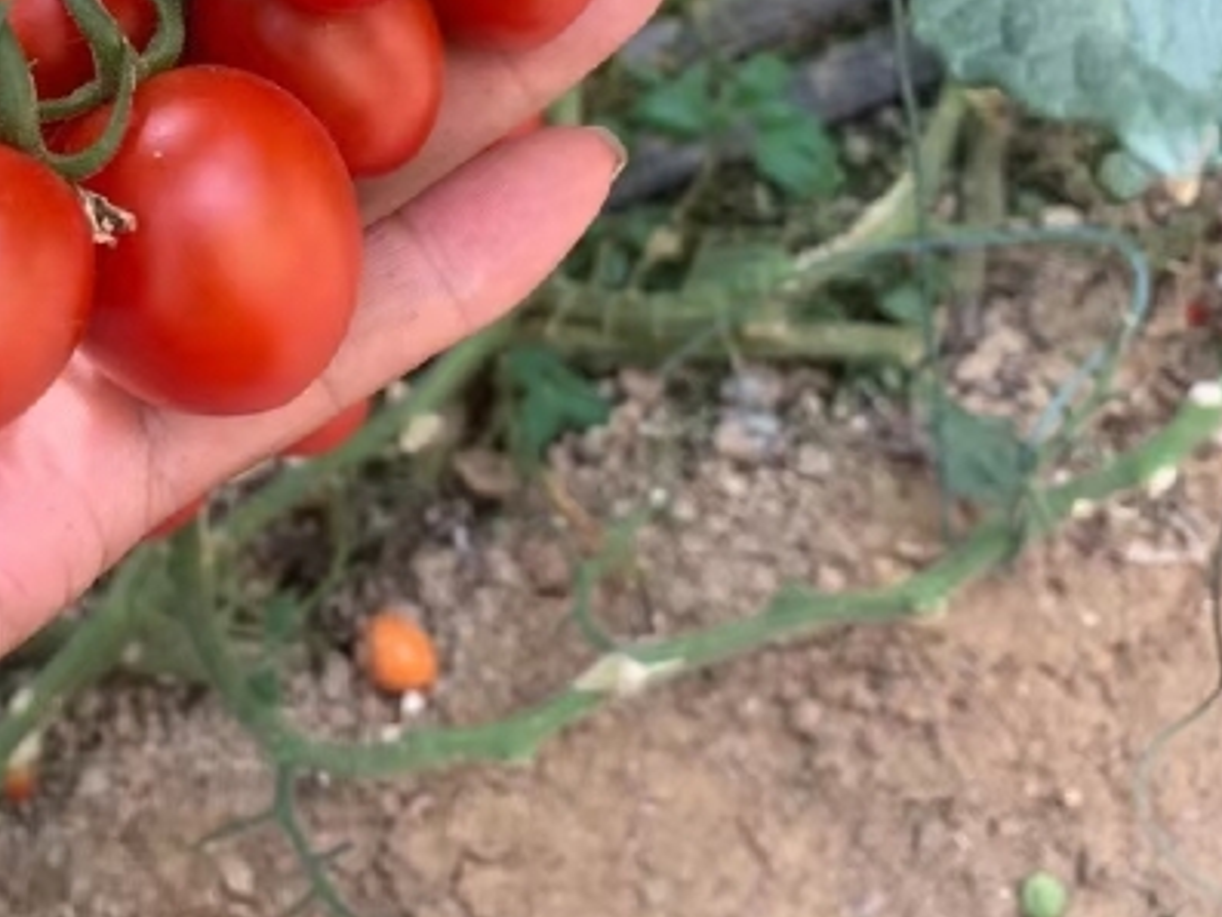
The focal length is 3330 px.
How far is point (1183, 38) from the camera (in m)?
0.32
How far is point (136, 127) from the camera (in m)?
0.34
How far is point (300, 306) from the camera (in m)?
0.35
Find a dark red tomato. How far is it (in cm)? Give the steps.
Pixel: (223, 247)
Edge pixels: (217, 413), (229, 72)
Size in the image = √((229 − 217)² + (413 − 72)²) = 341 px
Actual size ≈ 3.5 cm
Depth = focal length × actual size ÷ size in the image = 3330 × 3.5 ÷ 341 = 34.2 cm
